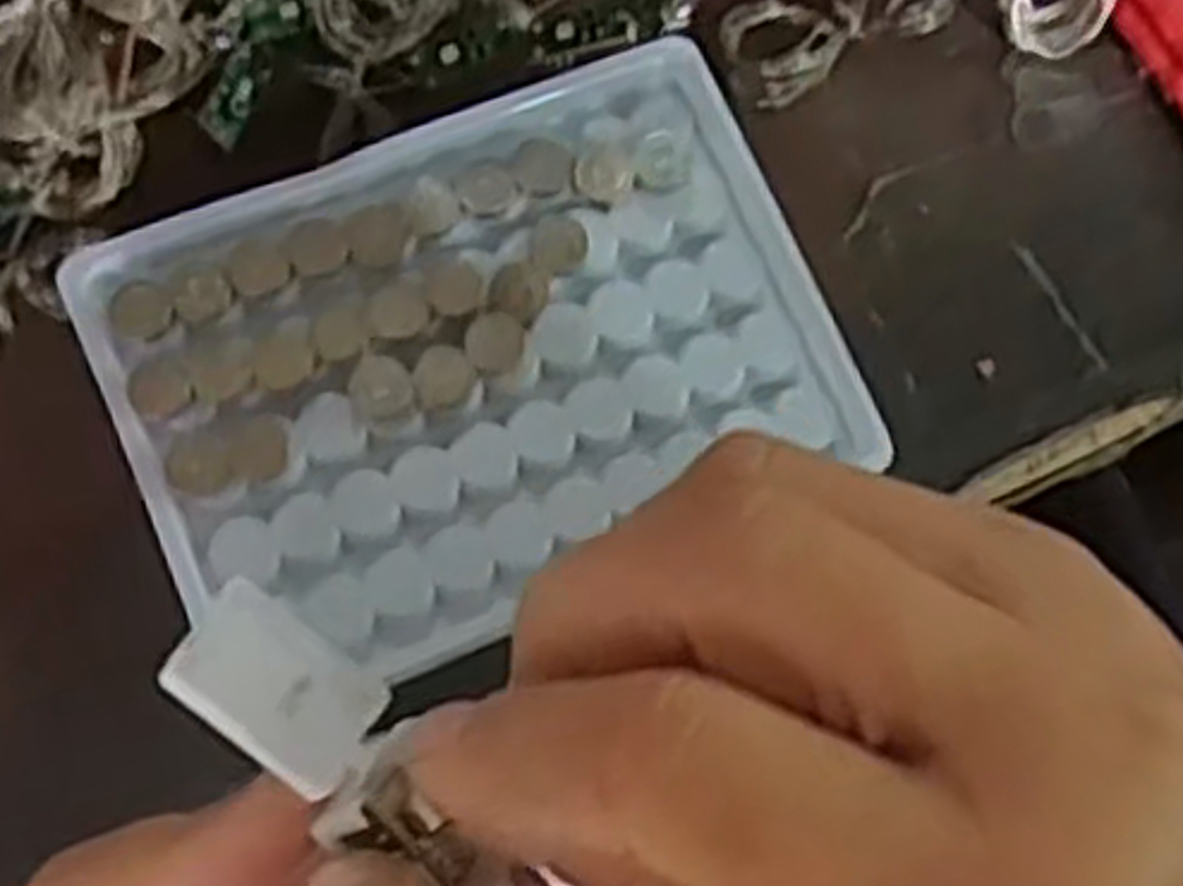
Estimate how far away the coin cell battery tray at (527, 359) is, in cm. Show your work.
Edges: (144, 508), (800, 247)
Real span ≈ 13.1 cm
Span in the image = √((800 - 144)² + (508 - 247)²) = 706 px
Focal length ≈ 1610 px
Distance from the camera = focal length · real span / span in the image = 1610 · 13.1 / 706 = 29.9 cm
